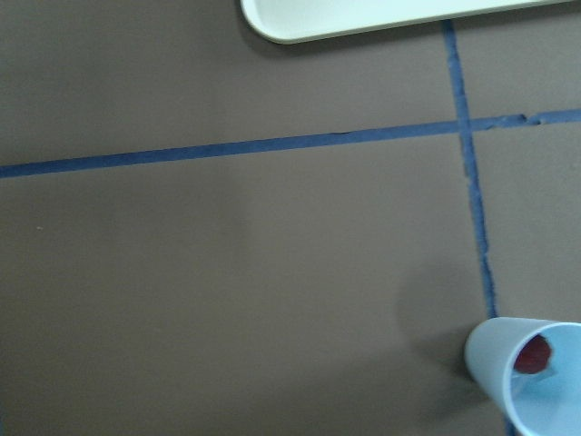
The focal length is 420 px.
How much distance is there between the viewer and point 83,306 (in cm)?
33.3

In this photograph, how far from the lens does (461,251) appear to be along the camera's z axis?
327 mm

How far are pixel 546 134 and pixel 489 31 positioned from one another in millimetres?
94

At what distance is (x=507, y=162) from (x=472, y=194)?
37mm

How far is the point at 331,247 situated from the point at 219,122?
0.134 meters

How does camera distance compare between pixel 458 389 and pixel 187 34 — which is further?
pixel 187 34

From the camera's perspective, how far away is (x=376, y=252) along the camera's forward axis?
0.329 m

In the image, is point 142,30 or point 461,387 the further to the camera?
point 142,30

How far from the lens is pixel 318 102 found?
0.336m

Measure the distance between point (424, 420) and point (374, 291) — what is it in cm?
10.4

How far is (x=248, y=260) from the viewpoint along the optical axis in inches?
13.05

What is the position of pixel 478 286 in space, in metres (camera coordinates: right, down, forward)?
(0.145, 0.051, 0.325)

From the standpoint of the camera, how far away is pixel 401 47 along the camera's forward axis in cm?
33.7

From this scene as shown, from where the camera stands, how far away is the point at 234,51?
34.0cm

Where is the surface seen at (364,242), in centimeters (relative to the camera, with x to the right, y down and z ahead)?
(5.7, 1.8, 33.0)

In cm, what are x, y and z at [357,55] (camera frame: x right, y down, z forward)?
(5.3, -13.2, 33.8)

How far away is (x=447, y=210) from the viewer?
329mm

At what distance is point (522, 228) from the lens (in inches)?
12.87

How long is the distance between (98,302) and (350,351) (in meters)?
0.202

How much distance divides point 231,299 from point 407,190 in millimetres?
162
